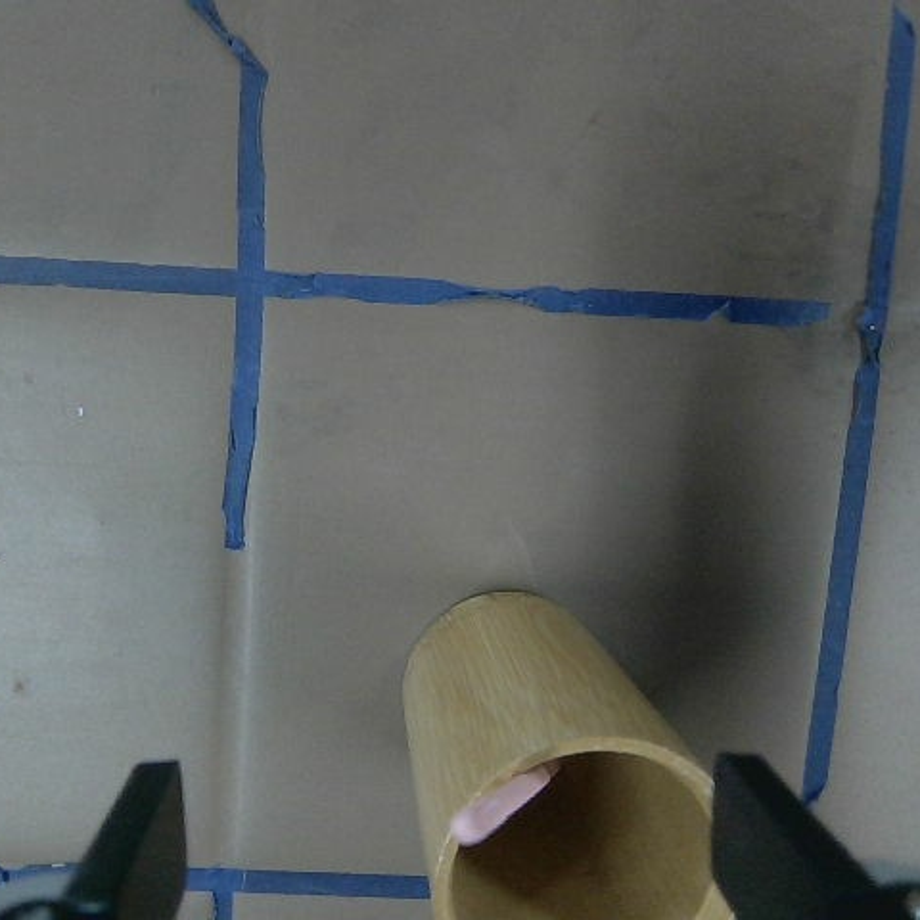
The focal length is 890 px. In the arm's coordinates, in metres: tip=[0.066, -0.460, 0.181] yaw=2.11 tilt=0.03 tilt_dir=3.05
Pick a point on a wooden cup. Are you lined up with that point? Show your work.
Wooden cup: pixel (512, 690)
Where the gripper would land: (401, 578)
Offset right in the picture ≈ 0.029 m
Offset up in the picture ≈ -0.017 m
Picture right, in the arm's axes = (cos(yaw), sin(yaw)) = (cos(2.11), sin(2.11)) = (-0.513, 0.858)
Picture up, in the arm's axes = (-sin(yaw), cos(yaw)) = (-0.858, -0.513)
Move = offset right × picture right + offset up × picture up = 0.029 × (-0.513, 0.858) + (-0.017) × (-0.858, -0.513) = (0.000, 0.034) m
Target = tip + move = (0.066, -0.460) + (0.000, 0.034) = (0.066, -0.426) m
Length of the move = √(0.000² + 0.034²) = 0.034 m
Lined up (within 0.02 m)? 0.034 ≥ 0.02, so no
